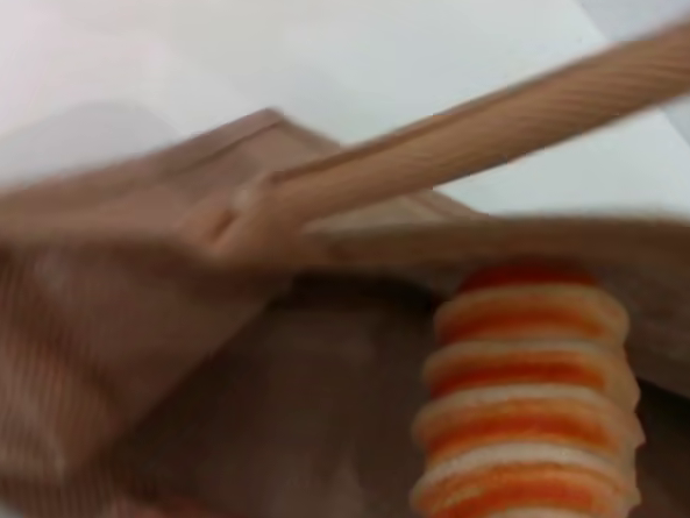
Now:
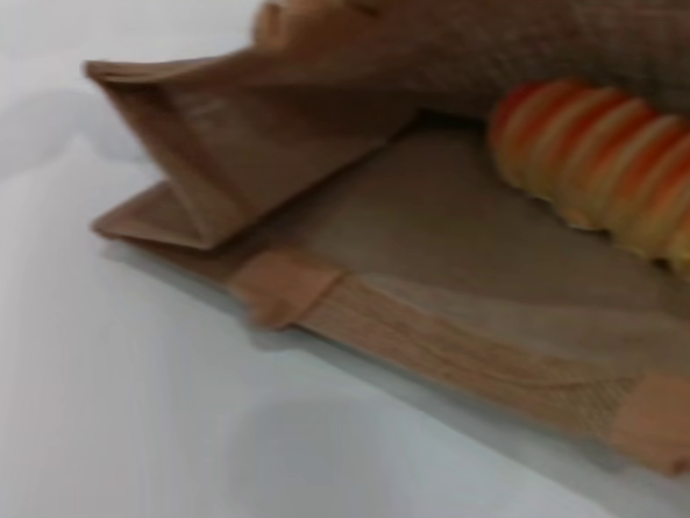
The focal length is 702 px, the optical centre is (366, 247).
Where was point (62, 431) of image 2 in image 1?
out of view
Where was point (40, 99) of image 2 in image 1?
[28, 55]
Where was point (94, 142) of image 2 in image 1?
[73, 126]
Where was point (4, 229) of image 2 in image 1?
out of view
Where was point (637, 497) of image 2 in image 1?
out of view
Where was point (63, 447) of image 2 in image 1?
out of view
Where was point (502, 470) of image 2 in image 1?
out of view
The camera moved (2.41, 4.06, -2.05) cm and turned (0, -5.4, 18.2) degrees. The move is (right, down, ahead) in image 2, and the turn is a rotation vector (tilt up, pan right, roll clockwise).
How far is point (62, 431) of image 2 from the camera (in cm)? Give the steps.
Match in image 1: out of view, so can't triangulate
Depth by eye ≈ 25.2 cm
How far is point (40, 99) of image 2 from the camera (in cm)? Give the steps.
Match in image 1: (28, 55)
Lens distortion: small
Corrected for the turn = (28, 55) rotated by (0, 5.4, -18.2) degrees = (65, 163)
Parallax in y = 163 − 99 = 64 px
Pixels from centre = 163 − 247 = -84 px
Depth = (focal length × move down − pixels from centre × move ahead) / parallax = (702 × 4.06 − (-84) × (-2.05)) / 64 = (2850.12 − 172.2) / 64 = 2677.92 / 64 = 41.8 cm
